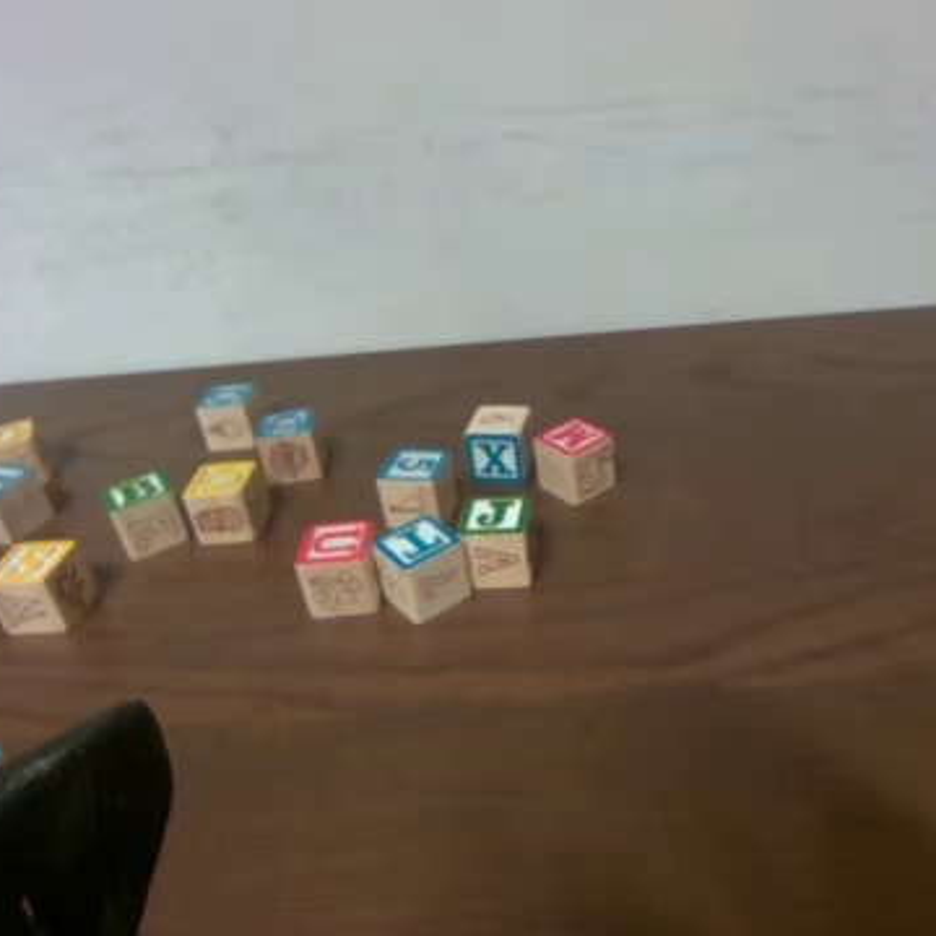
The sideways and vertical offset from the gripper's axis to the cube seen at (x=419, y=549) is 0.07 metres to the left and 0.11 metres down.
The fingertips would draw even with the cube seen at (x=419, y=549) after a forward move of 0.24 metres.
